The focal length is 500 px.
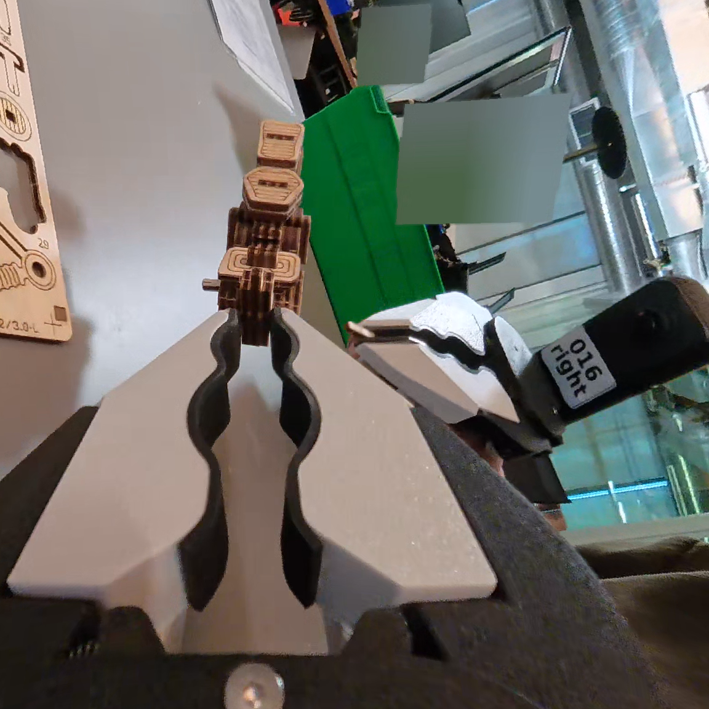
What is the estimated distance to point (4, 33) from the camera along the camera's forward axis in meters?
0.13

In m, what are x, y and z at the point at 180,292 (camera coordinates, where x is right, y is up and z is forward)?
(-0.076, 0.026, 0.201)

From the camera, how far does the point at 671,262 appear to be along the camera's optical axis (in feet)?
16.94

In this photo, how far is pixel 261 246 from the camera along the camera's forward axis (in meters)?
0.15

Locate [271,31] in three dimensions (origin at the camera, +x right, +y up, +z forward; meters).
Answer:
(-0.110, 0.392, 0.596)

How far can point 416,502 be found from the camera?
7.9cm

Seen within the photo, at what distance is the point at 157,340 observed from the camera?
0.567ft

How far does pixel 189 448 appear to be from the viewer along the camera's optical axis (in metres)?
0.08

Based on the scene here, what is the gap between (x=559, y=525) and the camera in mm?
5417

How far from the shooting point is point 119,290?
15.8 centimetres

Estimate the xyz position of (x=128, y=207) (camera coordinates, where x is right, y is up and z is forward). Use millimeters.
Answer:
(-89, 57, 177)

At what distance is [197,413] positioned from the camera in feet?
0.29
